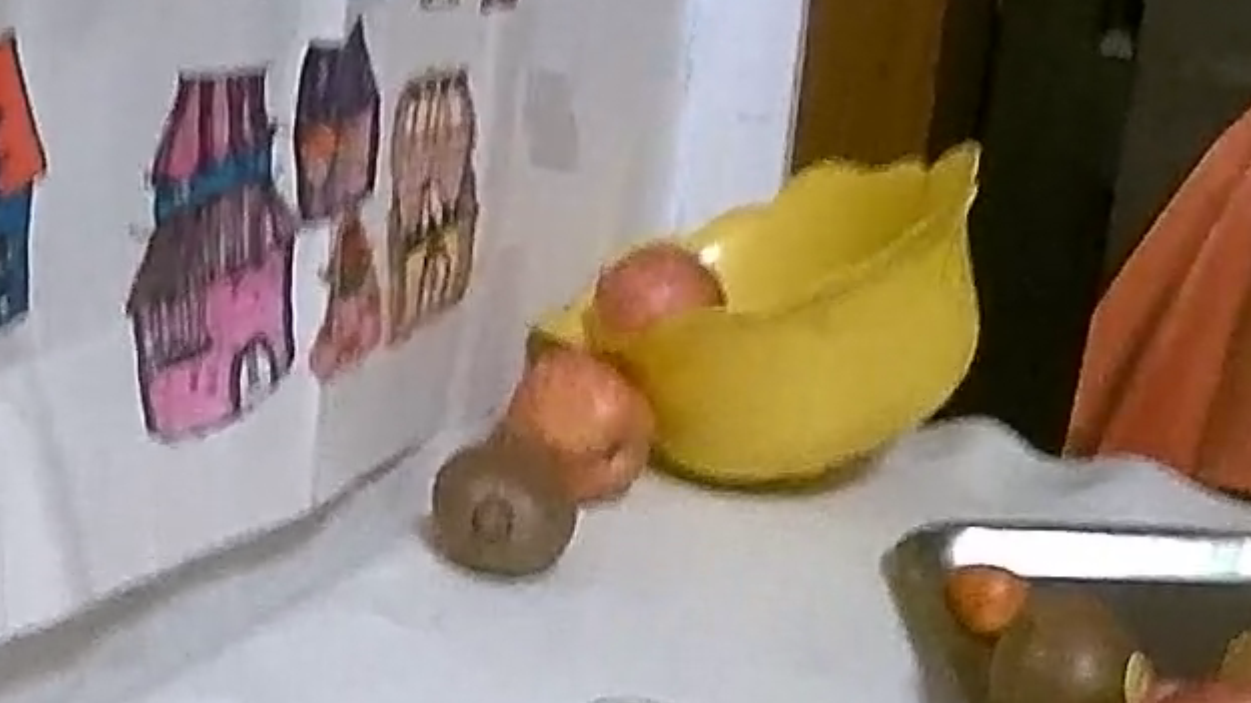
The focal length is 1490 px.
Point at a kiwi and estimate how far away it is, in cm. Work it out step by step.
Location: (505, 515)
Edges: (431, 506), (575, 506)
Span in the image = 575 − 431 = 144 px
Real span ≈ 5.5 cm
Distance = focal length × real span / span in the image = 1490 × 5.5 / 144 = 56.9 cm
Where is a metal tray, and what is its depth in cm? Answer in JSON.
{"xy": [1183, 587], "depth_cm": 60.6}
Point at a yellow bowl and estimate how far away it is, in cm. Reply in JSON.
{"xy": [839, 343], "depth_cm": 61.8}
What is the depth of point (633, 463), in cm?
65.3
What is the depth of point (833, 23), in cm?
80.7
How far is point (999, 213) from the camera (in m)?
1.018
